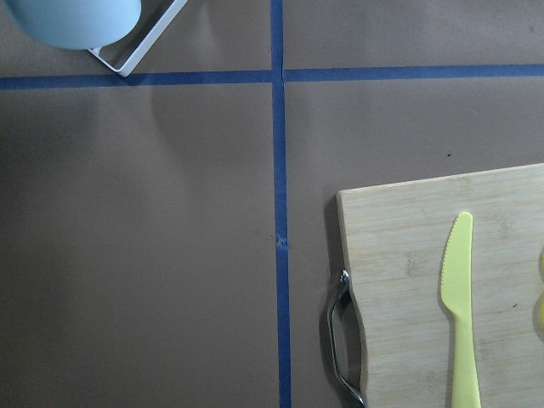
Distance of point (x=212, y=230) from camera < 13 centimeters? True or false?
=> false
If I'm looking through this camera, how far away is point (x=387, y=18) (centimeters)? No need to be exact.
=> about 31 centimeters
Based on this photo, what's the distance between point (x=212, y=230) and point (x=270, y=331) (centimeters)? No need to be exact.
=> about 9 centimeters
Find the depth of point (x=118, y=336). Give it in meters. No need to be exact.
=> about 0.31 meters
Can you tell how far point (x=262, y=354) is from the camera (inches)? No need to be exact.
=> about 12 inches
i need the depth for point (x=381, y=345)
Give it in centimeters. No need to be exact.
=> about 30 centimeters
